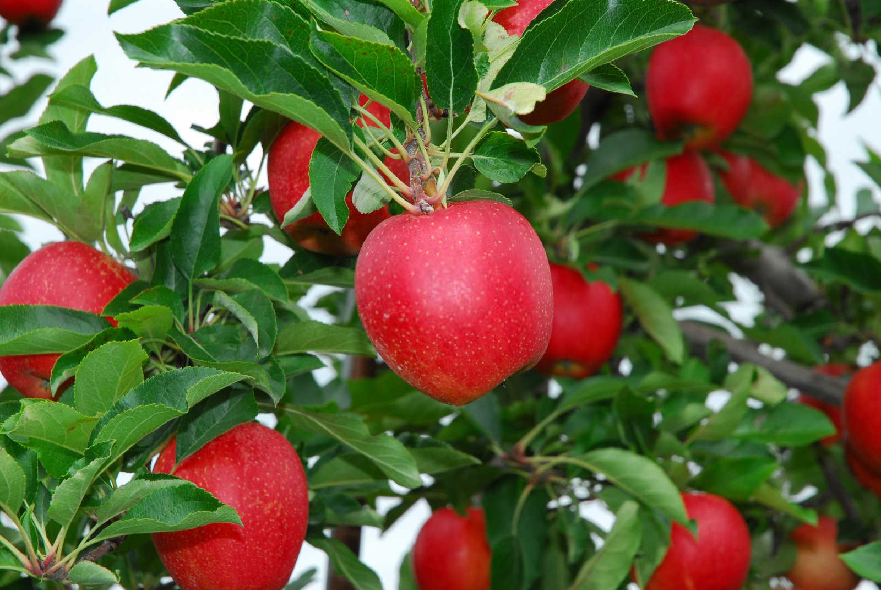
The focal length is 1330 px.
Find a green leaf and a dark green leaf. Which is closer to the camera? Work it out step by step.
Green leaf: pixel (248, 73), depth ≈ 50.2 cm
Dark green leaf: pixel (200, 220), depth ≈ 62.7 cm
Compare the depths: 50.2 < 62.7
Closer to the camera: green leaf
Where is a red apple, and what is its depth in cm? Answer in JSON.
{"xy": [456, 298], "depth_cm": 51.7}
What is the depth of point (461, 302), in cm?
51.8
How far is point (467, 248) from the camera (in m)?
0.519
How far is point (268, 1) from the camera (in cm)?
51.0
